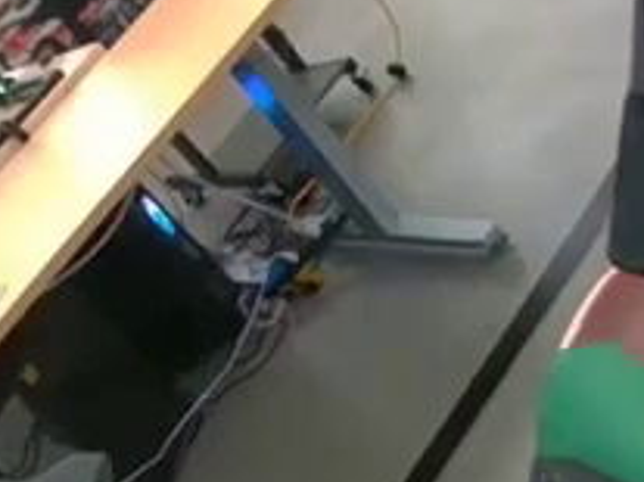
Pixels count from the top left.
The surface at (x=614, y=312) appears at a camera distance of 40.7cm.
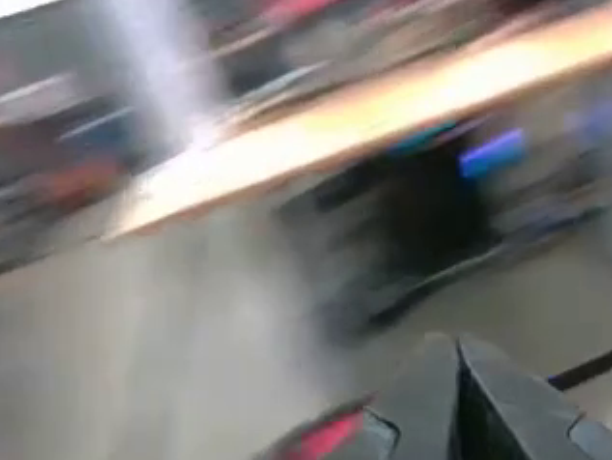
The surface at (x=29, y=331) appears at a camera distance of 346.9cm.
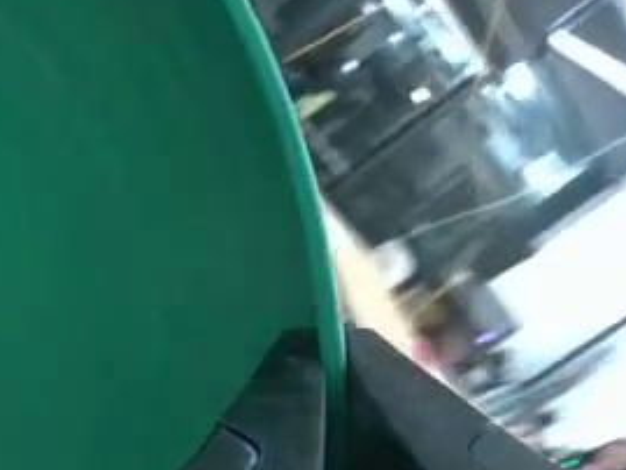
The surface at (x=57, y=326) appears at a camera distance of 14.2cm.
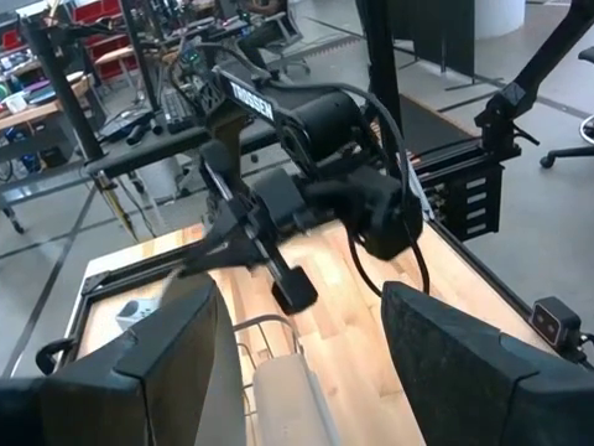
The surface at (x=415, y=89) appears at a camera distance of 364.3cm.
